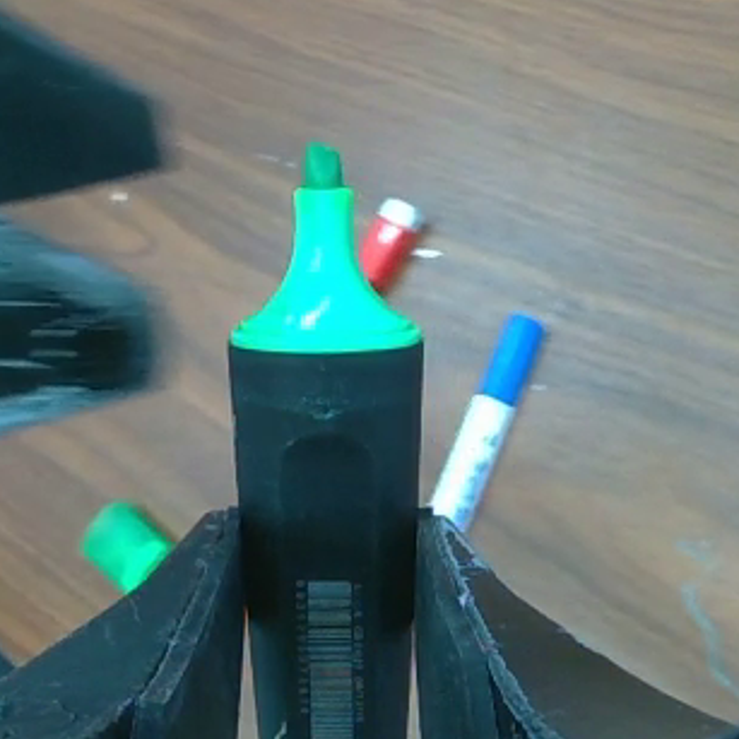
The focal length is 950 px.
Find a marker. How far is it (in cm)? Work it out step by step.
Position in the image: (323, 359)
Edges: (237, 465), (417, 465)
Apparent span = 417 - 237 = 180 px
True span: about 2.6 cm
Depth = focal length * true span / apparent span = 950 * 2.6 / 180 = 13.7 cm
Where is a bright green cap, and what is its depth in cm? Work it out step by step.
Position in the image: (123, 545)
Edges: (101, 569), (149, 518)
Apparent span = sqrt((149 - 101)^2 + (569 - 518)^2) = 70 px
True span: about 2.7 cm
Depth = focal length * true span / apparent span = 950 * 2.7 / 70 = 36.6 cm
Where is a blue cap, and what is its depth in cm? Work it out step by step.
Position in the image: (521, 340)
Edges: (498, 398), (529, 319)
Apparent span = sqrt((529 - 498)^2 + (398 - 319)^2) = 85 px
True span: about 2.9 cm
Depth = focal length * true span / apparent span = 950 * 2.9 / 85 = 32.4 cm
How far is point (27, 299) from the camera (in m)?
0.10
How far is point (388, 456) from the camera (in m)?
0.13
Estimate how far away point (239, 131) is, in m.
0.40
